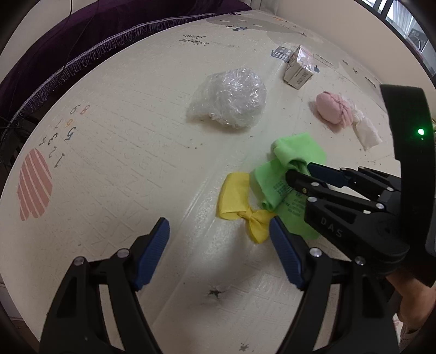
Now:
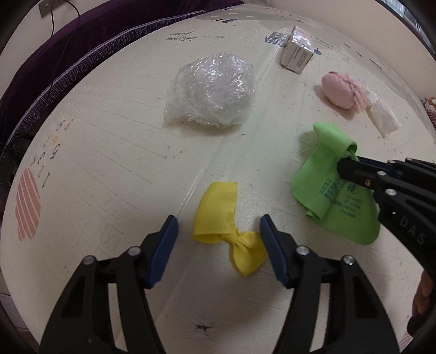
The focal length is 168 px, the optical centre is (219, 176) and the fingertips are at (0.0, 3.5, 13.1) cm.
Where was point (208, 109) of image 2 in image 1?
[229, 112]
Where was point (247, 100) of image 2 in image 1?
[259, 109]
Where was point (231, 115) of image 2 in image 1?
[247, 119]
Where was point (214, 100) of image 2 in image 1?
[235, 106]
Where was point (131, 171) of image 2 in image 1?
[157, 157]
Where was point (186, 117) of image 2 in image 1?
[211, 116]
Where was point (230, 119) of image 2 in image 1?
[245, 122]
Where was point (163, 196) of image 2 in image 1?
[186, 179]
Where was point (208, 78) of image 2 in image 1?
[232, 88]
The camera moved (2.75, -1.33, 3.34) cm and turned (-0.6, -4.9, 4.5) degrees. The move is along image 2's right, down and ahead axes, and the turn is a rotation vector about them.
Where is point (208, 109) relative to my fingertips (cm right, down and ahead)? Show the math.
In image 1: (229, 112)
Lens distortion: small
Without the rotation = (229, 112) rotated by (0.6, 4.9, -4.5) degrees = (238, 108)
Disparity in x = 238 - 208 = 30 px
Pixels from centre = 238 - 219 = 19 px
Depth = (focal length * move right - pixels from centre * move ahead) / disparity = (168 * 2.75 - 19 * 3.34) / 30 = (462 - 63.46) / 30 = 398.54 / 30 = 13.3 cm
Right of the camera: about -0.9 cm
Down from the camera: about -5.6 cm
Offset = (right, down, depth) - fingertips = (-0.9, -5.6, 13.3) - (0.0, 3.5, 13.1) = (-0.9, -9.1, 0.2) cm
Between the fingers? no
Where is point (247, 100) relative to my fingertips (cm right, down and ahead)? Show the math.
In image 1: (259, 109)
Lens distortion: too large to triangulate
Estimated depth: about 12.9 cm
Right of the camera: about 2.3 cm
Down from the camera: about -6.3 cm
Offset = (right, down, depth) - fingertips = (2.3, -6.3, 12.9) - (0.0, 3.5, 13.1) = (2.3, -9.8, -0.2) cm
Between the fingers? no
